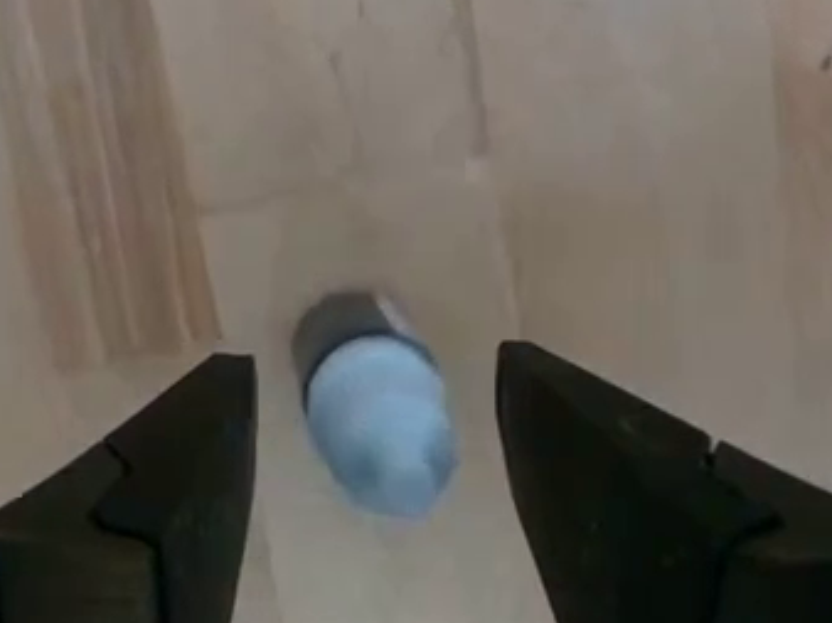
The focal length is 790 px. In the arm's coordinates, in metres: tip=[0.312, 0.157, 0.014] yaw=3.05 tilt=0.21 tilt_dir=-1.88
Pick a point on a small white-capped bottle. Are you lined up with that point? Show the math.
Small white-capped bottle: pixel (375, 402)
Spot straight below the gripper: (379, 366)
Gap right in the image ≈ -0.003 m
Gap up in the image ≈ 0.003 m
Image right, in the arm's axes = (cos(yaw), sin(yaw)) = (cos(3.05), sin(3.05)) = (-0.996, 0.091)
Image up, in the arm's axes = (-sin(yaw), cos(yaw)) = (-0.091, -0.996)
Move = gap right × image right + gap up × image up = -0.003 × (-0.996, 0.091) + 0.003 × (-0.091, -0.996) = (0.003, -0.003) m
Target = tip + move = (0.312, 0.157) + (0.003, -0.003) = (0.315, 0.154) m
Distance to move = √(0.003² + (-0.003)²) = 0.004 m
Lined up (within 0.02 m)? 0.004 < 0.02, so yes
